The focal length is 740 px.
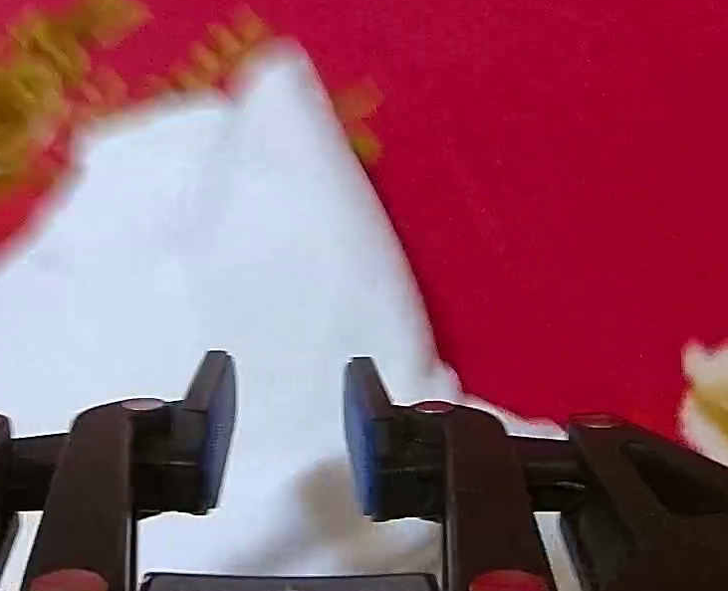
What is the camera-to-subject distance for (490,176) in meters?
0.267

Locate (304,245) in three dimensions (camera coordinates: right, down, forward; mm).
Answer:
(-21, -18, 260)

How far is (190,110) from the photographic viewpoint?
0.326 m

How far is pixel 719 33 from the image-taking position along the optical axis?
0.841 feet

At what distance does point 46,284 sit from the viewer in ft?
1.056

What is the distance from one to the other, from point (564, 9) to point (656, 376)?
0.169m

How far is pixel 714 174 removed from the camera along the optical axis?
0.230 m

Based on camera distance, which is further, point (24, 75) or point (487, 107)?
point (24, 75)

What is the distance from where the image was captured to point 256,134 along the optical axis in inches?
11.65

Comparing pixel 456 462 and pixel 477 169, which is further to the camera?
pixel 477 169

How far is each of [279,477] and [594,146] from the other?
15.6 cm

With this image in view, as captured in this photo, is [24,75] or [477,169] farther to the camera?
[24,75]

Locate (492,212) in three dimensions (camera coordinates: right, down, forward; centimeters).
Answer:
(4.5, -2.9, 26.0)

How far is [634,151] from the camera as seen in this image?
24.8cm

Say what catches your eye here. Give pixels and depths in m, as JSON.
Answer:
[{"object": "white garment", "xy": [188, 247], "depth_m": 0.286}, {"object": "red blanket", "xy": [598, 8], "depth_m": 0.287}]

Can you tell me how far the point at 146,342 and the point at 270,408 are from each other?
0.070m

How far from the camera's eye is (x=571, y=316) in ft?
0.750

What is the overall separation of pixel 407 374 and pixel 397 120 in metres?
0.125
